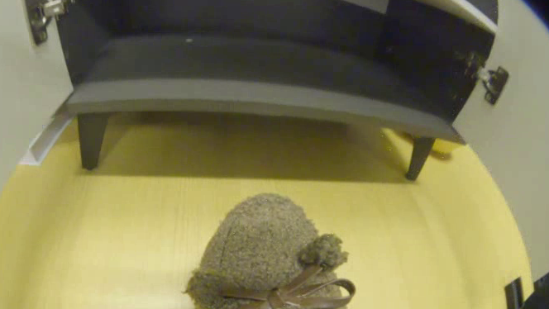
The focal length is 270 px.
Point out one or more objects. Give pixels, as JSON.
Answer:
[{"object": "pale yellow wood-grain floor", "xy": [101, 250]}, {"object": "fuzzy brown shoe", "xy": [272, 275]}, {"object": "cabinet", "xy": [268, 61]}]

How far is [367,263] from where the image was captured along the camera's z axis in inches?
10.84

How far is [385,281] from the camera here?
0.262 metres

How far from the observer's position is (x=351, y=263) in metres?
0.272

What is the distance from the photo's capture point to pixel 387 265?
27.8 cm

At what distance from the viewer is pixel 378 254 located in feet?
0.945

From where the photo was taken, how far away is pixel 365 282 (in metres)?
0.256

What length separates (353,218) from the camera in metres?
0.320

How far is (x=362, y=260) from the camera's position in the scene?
0.909 ft
